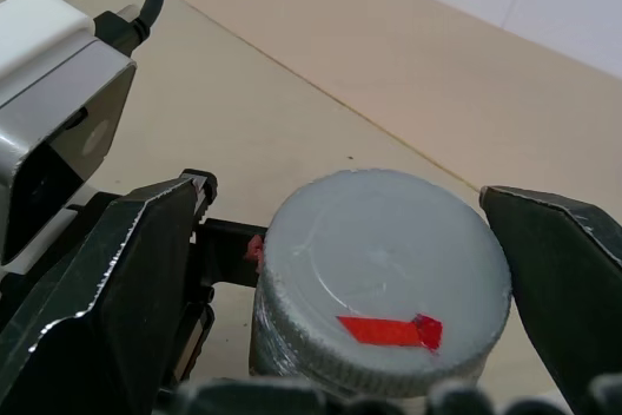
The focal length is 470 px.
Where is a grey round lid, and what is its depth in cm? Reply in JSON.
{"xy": [370, 243], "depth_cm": 8.4}
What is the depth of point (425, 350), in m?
0.07
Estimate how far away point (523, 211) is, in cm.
8.5
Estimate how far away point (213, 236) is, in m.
0.14
